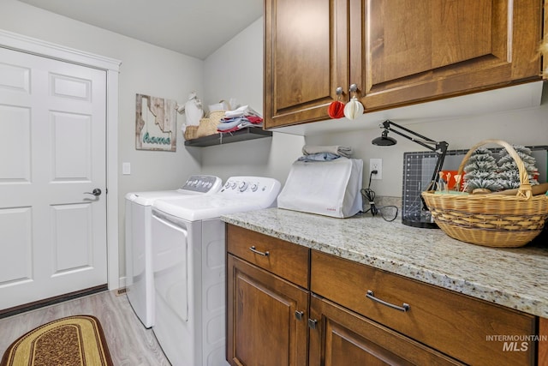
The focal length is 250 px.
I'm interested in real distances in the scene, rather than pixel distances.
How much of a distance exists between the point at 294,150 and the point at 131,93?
1811mm

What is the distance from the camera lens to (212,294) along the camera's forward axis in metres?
1.31

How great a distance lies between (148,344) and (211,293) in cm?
84

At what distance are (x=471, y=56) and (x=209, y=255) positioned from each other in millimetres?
1306

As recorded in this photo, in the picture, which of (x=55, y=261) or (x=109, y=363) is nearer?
(x=109, y=363)

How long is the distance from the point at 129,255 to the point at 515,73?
2.57 meters

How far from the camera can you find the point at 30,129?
2.08 metres

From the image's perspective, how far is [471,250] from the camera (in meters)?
0.75

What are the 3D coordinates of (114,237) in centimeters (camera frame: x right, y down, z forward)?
(-154, 52, 246)

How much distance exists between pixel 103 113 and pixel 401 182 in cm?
258

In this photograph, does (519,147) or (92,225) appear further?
(92,225)

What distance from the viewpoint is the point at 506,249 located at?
767mm

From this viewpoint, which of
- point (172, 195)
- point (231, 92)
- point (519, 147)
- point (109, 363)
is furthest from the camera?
point (231, 92)

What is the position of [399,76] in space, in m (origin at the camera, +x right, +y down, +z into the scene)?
(0.45, -0.38, 0.91)

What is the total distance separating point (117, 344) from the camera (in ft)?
5.58

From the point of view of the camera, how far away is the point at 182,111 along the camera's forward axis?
2.85 meters

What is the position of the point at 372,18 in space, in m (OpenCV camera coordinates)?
(0.38, -0.62, 0.97)

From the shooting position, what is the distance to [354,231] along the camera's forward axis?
3.34 ft

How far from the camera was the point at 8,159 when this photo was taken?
2.01 m

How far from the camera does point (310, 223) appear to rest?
3.83 ft

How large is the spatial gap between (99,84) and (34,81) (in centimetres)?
45

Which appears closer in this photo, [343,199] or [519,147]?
[519,147]

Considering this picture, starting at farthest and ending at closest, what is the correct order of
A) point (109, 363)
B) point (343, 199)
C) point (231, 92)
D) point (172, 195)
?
point (231, 92), point (172, 195), point (109, 363), point (343, 199)
